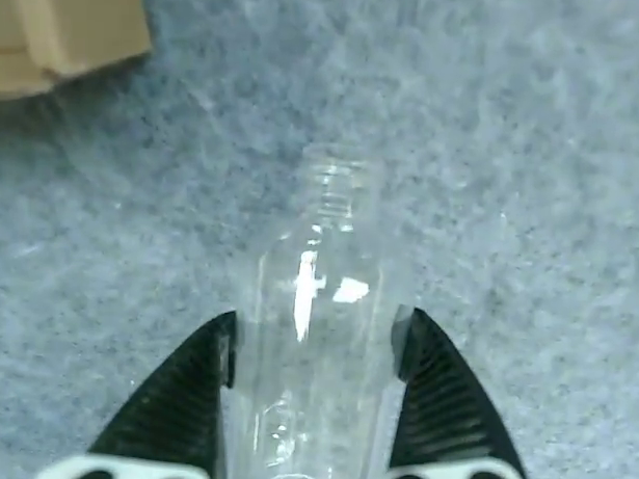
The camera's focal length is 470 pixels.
The spot at pixel x=632, y=301: how much farther than the spot at pixel x=499, y=41?
[1] 3 cm
[2] 6 cm
[3] 11 cm
[4] 20 cm
1
The spot at pixel x=480, y=250: how much farther than the spot at pixel x=48, y=17?
[1] 6 cm
[2] 3 cm
1
How much distance separates the camera from the uncapped bottle at x=322, y=249?
[1] 8 cm
[2] 13 cm
2
